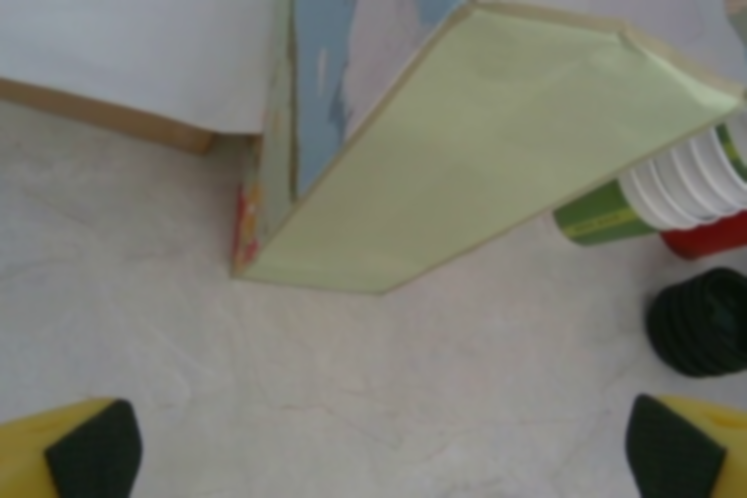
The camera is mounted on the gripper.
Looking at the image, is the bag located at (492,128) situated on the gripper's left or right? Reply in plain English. Right!
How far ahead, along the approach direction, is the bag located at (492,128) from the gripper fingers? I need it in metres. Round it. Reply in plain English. Around 0.10 m to go.
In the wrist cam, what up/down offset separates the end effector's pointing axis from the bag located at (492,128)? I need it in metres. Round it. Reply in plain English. 0.03 m up relative to the gripper axis.
